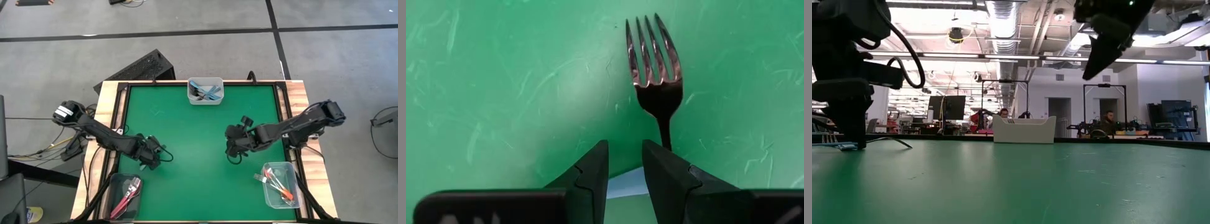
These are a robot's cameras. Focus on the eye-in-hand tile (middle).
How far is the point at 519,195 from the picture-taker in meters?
0.035

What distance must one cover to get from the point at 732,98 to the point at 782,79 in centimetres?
2.7

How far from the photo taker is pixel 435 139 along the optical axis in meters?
0.117

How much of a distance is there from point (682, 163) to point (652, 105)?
39 mm

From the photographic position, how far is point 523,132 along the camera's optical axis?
0.113 m

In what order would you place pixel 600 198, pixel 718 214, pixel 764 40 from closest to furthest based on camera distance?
pixel 718 214 < pixel 600 198 < pixel 764 40

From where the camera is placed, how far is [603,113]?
0.110 meters

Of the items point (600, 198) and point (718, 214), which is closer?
point (718, 214)

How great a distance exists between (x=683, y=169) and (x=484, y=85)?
0.111 metres

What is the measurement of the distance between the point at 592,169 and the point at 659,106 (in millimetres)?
55

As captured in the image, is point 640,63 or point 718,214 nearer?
point 718,214

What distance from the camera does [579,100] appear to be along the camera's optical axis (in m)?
0.110

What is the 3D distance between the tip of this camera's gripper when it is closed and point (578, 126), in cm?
2.9

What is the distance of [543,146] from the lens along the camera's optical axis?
11.3 centimetres

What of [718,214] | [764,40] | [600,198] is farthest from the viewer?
[764,40]

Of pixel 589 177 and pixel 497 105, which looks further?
pixel 497 105

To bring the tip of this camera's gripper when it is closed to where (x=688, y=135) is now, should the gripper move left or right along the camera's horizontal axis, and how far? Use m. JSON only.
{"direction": "right", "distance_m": 0.034}

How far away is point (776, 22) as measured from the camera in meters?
0.103

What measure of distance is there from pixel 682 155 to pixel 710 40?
0.205 feet

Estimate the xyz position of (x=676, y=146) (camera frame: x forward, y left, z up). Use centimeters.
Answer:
(10.9, -3.7, -1.8)

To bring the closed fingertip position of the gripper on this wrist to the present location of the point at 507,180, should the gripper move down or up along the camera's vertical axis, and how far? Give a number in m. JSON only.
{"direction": "down", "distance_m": 0.019}

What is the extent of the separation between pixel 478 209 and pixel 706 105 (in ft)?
0.348

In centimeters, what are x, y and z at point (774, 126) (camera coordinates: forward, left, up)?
(10.5, -8.8, -0.6)

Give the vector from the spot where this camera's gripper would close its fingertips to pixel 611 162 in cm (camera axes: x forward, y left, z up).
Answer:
(0.1, 0.8, -0.8)

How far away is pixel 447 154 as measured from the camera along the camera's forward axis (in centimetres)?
11.6

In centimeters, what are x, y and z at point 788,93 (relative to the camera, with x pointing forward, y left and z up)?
(10.4, -9.4, 1.1)

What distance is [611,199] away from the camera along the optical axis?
0.110m
